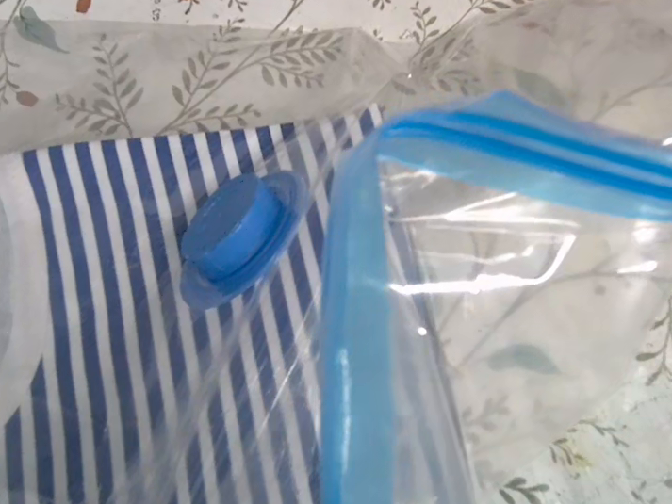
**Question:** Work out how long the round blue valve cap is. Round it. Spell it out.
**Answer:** Two inches

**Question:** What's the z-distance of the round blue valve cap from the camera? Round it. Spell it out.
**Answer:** Nine inches

